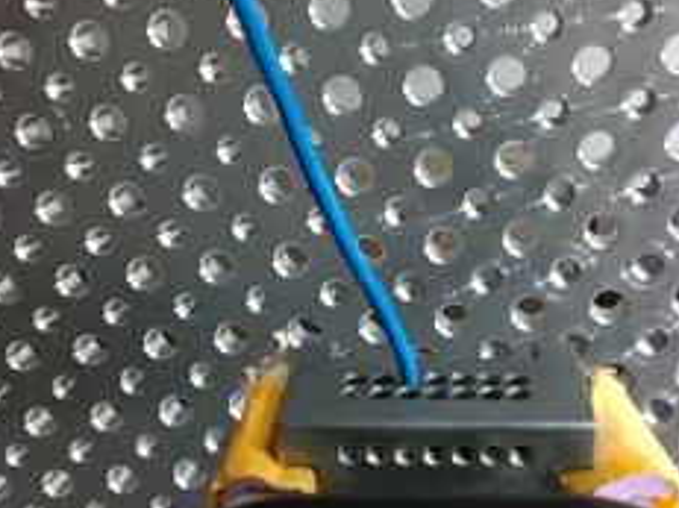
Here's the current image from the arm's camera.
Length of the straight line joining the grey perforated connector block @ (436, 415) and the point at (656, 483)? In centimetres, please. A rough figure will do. 3 cm
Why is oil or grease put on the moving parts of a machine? It reduces friction, so the parts move smoothly and wear out more slowly.
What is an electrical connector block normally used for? It is used to join wires so that electricity or signals can pass between them.
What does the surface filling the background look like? It is a shiny grey metal-looking surface covered with rows of round holes.
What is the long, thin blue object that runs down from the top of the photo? A blue wire or cable.
